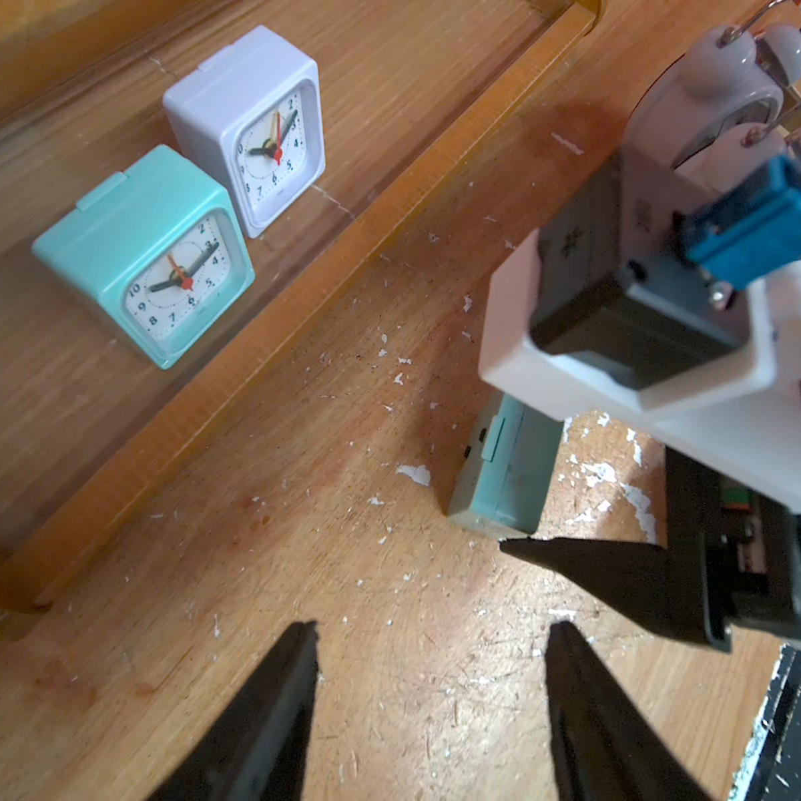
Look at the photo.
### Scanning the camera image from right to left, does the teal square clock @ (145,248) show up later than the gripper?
yes

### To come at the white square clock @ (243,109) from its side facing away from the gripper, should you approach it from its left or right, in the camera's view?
left

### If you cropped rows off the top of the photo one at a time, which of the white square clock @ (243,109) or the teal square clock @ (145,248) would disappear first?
the white square clock

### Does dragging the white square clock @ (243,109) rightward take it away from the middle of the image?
no

